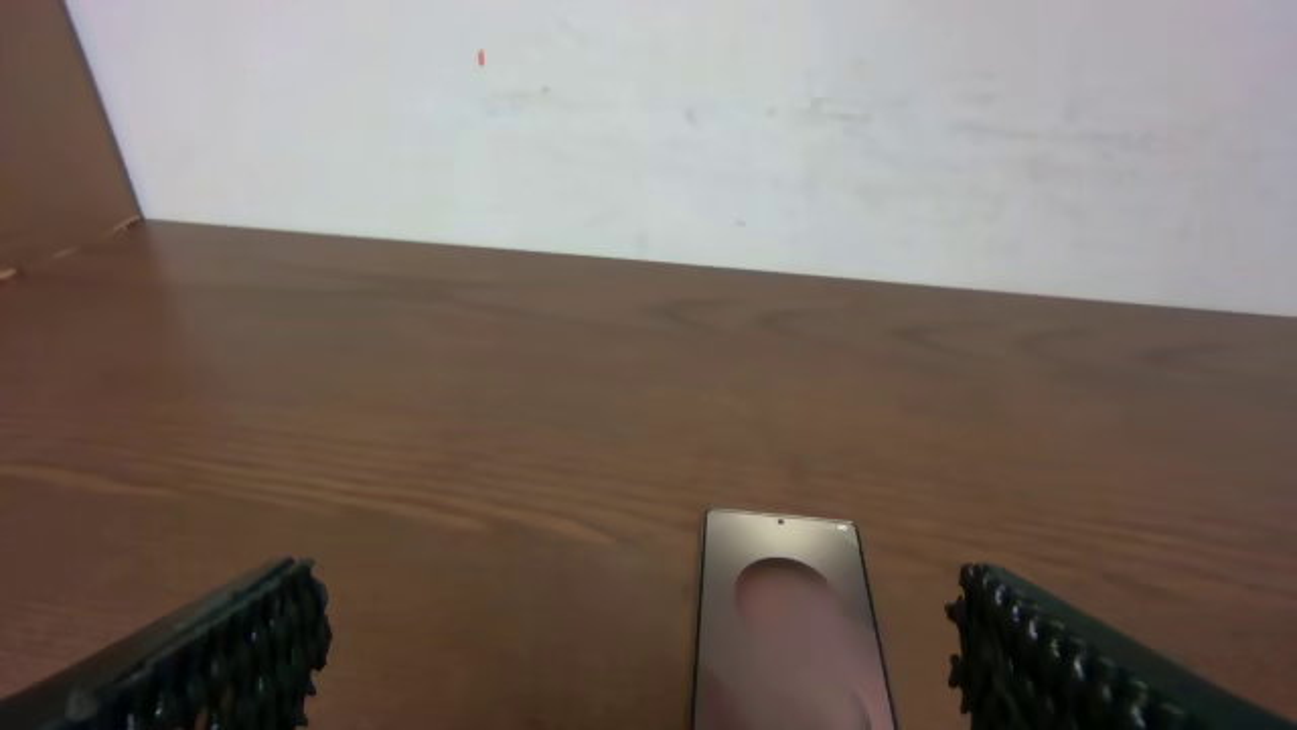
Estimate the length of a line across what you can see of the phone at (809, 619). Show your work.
Physical span ≈ 7.7 cm
Edge pixels: (698, 619), (874, 619)
Span in pixels = 874 - 698 = 176 px
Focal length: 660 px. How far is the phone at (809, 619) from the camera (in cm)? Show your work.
Distance from the camera = focal length · physical span / span in pixels = 660 · 7.7 / 176 = 28.9 cm
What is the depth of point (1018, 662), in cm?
8.1
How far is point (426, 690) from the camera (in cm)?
25.4
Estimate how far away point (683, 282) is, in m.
0.590
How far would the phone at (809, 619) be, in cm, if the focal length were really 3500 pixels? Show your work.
Distance from the camera = focal length · physical span / span in pixels = 3500 · 7.7 / 176 = 153.1 cm
